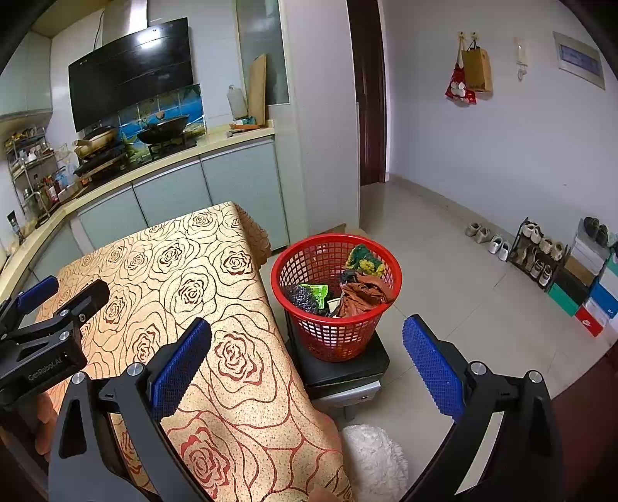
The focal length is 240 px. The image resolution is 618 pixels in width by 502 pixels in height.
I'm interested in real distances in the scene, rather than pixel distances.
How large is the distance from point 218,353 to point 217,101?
160.5cm

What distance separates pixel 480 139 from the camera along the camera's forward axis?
1.259m

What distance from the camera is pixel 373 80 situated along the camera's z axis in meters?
1.693

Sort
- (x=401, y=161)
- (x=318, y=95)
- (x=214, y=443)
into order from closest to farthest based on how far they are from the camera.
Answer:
(x=214, y=443) < (x=318, y=95) < (x=401, y=161)

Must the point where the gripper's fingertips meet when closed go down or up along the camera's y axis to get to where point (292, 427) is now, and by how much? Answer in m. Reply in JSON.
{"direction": "down", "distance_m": 0.134}

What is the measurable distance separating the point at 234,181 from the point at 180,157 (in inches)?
11.93

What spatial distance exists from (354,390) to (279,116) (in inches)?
42.18

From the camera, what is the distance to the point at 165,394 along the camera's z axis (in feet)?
0.185

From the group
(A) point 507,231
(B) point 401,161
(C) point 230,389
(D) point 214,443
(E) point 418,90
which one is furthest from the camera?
(B) point 401,161

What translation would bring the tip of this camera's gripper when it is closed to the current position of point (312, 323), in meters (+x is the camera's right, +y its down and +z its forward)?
(0.006, 0.054, 0.174)

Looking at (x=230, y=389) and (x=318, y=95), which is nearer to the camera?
(x=230, y=389)

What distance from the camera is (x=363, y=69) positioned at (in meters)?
1.601

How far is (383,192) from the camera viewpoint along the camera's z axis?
2.137 metres

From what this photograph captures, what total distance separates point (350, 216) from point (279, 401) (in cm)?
112.4

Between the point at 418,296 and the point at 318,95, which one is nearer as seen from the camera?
the point at 318,95

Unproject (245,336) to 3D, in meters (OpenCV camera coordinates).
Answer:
(-0.077, 0.103, 0.281)

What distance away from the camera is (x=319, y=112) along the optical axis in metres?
0.856

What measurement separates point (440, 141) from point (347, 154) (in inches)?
46.88

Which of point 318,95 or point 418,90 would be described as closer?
point 318,95

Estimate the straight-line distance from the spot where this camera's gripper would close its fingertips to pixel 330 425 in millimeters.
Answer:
167

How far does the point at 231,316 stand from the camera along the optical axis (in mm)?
308

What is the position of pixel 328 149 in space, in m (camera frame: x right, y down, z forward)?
(0.096, -0.459, 0.975)

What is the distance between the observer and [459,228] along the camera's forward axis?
1571 mm

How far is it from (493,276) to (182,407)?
1.613 metres

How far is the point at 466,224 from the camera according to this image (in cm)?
160.3

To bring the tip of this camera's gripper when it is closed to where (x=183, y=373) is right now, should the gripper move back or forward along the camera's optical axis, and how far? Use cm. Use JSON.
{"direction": "back", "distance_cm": 5.9}

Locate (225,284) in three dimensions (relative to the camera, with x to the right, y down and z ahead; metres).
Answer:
(-0.130, 0.048, 0.362)
